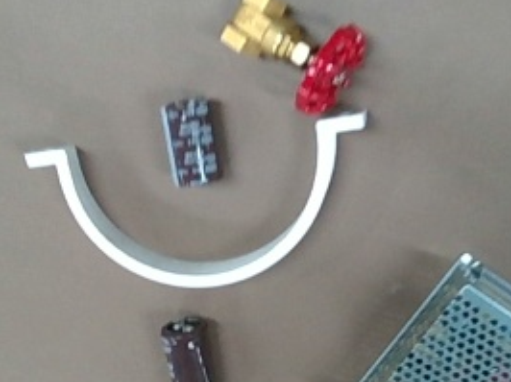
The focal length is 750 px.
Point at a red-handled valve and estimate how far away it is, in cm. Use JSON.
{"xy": [344, 50], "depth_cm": 38.1}
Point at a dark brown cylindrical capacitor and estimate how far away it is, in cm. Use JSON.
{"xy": [187, 348], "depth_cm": 45.5}
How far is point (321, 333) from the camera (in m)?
0.46
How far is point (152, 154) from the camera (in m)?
0.45
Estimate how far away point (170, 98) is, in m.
0.44
